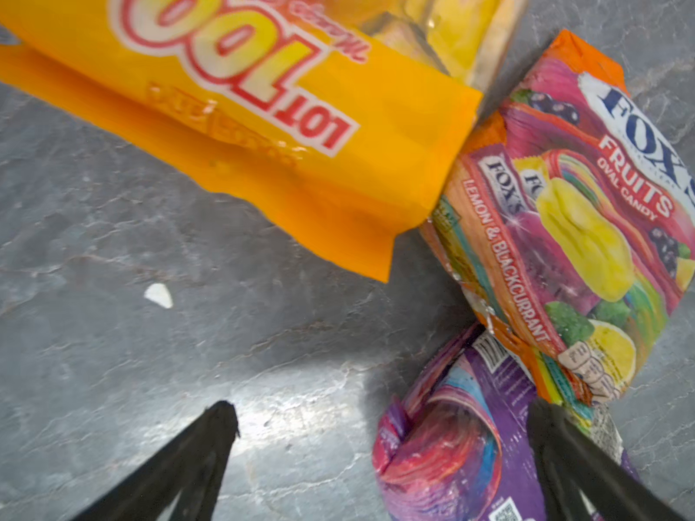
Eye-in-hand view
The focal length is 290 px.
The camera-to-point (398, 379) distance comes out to 15.4 cm.
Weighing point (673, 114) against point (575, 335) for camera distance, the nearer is point (575, 335).
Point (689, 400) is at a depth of 16.6 cm.
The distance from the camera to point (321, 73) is 8.7 cm.
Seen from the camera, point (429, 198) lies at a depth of 8.6 cm.
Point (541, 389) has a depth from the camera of 12.3 cm.
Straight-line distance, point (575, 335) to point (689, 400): 15.0 cm.
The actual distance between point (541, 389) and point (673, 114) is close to 18.3 cm.
